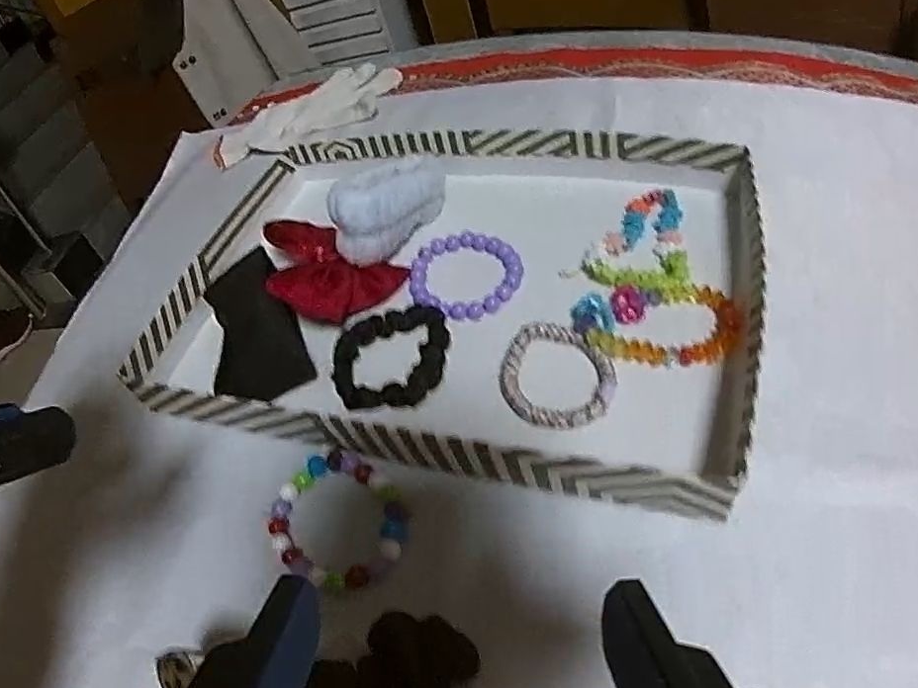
### Need the closer of the black scrunchie located at x=408, y=393 and the striped tray to the camera. Tell me briefly.
Closer: the striped tray

### The black scrunchie located at x=408, y=393: how wide in mm? Tell me briefly.
Something like 57 mm.

### Distance from the striped tray located at x=704, y=496 to the red bow located at x=324, y=286 in mm? Answer in a sentence.
I'd say 225 mm.

